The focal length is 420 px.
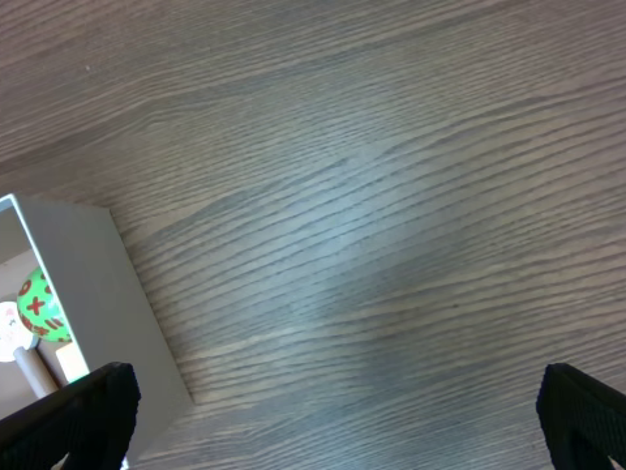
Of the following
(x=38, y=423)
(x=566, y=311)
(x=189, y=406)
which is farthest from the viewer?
(x=189, y=406)

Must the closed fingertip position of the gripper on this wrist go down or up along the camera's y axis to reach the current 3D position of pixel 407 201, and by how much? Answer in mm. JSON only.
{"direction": "up", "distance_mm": 62}

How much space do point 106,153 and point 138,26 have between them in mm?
116

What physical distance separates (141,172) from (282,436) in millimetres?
254

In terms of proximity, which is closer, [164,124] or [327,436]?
[327,436]

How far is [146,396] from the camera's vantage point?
1.000 feet

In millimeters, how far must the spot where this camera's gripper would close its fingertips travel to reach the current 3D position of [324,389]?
270

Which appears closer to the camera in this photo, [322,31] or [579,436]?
[579,436]

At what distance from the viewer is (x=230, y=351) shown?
359mm

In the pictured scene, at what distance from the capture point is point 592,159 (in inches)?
12.98

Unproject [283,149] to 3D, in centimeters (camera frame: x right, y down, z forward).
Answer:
(-2.4, -7.2, 36.0)

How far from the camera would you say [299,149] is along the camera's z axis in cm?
35.8

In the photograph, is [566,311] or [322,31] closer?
[566,311]

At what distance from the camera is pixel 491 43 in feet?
1.122

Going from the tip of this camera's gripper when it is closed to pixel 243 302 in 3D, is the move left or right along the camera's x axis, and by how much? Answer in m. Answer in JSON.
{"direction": "left", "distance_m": 0.062}

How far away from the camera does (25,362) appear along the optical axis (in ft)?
1.193

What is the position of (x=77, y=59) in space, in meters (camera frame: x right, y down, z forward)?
(-0.210, -0.157, 0.385)

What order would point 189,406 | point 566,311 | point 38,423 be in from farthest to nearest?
1. point 189,406
2. point 566,311
3. point 38,423

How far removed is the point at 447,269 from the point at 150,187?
262mm

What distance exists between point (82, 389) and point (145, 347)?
271 millimetres

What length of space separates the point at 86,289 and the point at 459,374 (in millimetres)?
287

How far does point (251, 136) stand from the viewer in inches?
14.31

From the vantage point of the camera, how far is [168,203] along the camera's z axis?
14.56 inches

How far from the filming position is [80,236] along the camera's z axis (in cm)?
31.8

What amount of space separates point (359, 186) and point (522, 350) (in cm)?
18.7

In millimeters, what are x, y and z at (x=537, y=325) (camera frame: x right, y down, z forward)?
(181, 73, 330)

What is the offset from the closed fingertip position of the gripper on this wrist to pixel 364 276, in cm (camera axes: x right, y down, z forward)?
(3.9, -0.1, 25.3)
